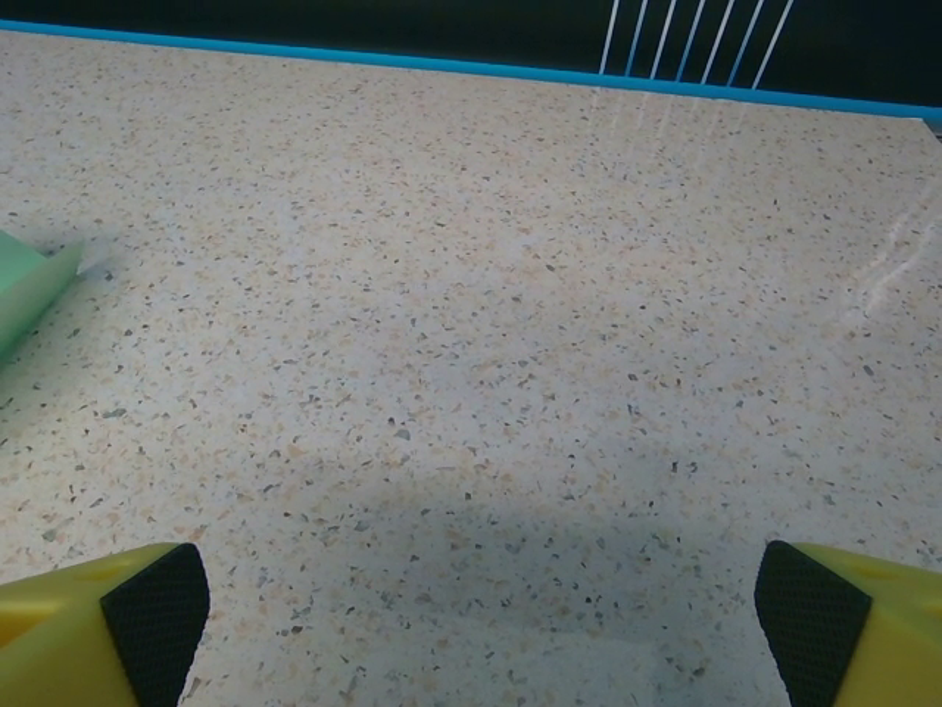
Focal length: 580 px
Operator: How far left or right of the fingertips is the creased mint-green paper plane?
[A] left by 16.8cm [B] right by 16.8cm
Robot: A
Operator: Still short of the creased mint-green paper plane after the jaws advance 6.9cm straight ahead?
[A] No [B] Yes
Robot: B
